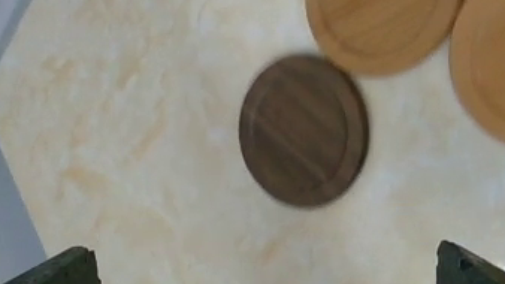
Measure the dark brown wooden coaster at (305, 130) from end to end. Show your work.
True span ≈ 8.9 cm
Endpoints: (304, 53), (304, 207)
Span in the image = 207 − 53 = 154 px
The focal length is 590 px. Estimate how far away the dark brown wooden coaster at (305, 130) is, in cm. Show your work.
Depth = focal length × true span ÷ span in the image = 590 × 8.9 ÷ 154 = 34.1 cm
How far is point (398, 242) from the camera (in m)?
0.32
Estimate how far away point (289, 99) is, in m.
0.34
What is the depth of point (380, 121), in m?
0.31
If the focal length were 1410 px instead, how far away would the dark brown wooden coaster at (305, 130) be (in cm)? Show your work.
Depth = focal length × true span ÷ span in the image = 1410 × 8.9 ÷ 154 = 81.5 cm
